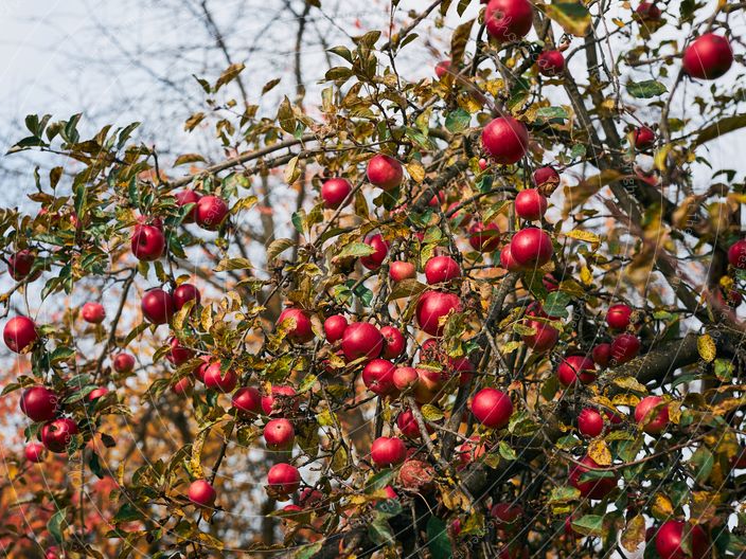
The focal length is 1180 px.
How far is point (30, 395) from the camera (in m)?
2.051
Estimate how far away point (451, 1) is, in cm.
193.4
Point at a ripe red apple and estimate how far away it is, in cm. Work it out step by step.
Pixel: (708, 57)
Opposite edges: (685, 70), (730, 44)
Apparent size = √((730 - 685)² + (70 - 44)²) = 52 px
Actual size ≈ 7.0 cm
Distance = focal length × actual size / apparent size = 1180 × 7.0 / 52 = 158.8 cm
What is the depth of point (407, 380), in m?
1.703
